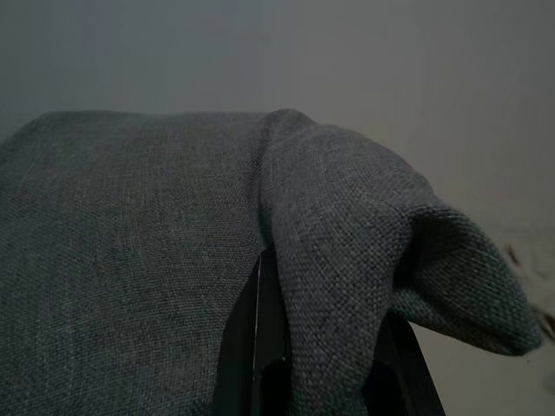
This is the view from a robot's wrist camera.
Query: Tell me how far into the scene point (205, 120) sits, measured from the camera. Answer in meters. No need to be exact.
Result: 0.16 m.
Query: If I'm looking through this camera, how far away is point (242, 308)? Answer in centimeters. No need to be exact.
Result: 8 cm.
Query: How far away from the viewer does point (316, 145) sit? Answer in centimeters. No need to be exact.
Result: 10 cm.
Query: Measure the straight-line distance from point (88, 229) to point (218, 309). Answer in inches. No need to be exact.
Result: 2 in.
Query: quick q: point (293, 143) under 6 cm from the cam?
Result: No.
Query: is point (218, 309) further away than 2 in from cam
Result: Yes.
